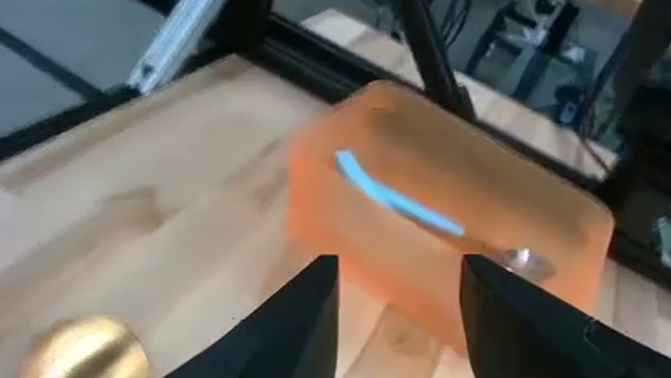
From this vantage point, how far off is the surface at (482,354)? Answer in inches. Around 3.9 in
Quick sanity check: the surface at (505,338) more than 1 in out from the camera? Yes
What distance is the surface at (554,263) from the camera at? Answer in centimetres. Around 36.5 cm
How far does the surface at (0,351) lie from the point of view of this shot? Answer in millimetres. Around 237 mm
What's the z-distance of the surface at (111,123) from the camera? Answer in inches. Around 14.5 in
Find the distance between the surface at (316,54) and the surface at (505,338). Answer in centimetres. Around 43.6 cm
